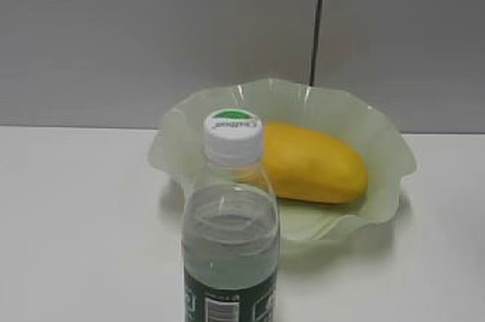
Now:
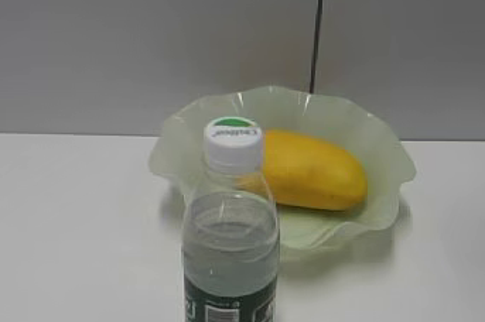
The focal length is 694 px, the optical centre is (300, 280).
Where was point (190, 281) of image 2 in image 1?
[189, 274]
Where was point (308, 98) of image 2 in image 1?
[308, 90]
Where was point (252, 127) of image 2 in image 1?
[252, 119]
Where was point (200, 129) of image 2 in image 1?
[199, 121]
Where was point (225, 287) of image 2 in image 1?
[225, 280]
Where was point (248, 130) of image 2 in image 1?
[248, 122]
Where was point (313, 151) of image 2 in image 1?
[313, 144]
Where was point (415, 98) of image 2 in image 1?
[415, 90]
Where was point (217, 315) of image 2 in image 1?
[217, 308]
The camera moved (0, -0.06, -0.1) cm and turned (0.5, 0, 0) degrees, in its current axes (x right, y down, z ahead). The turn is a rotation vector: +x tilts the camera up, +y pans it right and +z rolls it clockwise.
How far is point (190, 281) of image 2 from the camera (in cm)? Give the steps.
In image 1: (189, 274)
Lens distortion: small
Without the rotation = (189, 274) rotated by (-0.5, 0, 0) degrees = (189, 280)
Shift in x = 189 - 190 = -1 px, too small to triangulate
Depth by eye ≈ 42.3 cm
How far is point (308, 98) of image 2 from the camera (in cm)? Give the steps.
In image 1: (308, 90)
Lens distortion: small
Without the rotation = (308, 90) rotated by (-0.5, 0, 0) degrees = (308, 96)
Shift in y = 96 - 98 = -2 px, too small to triangulate
Depth by eye ≈ 64.8 cm
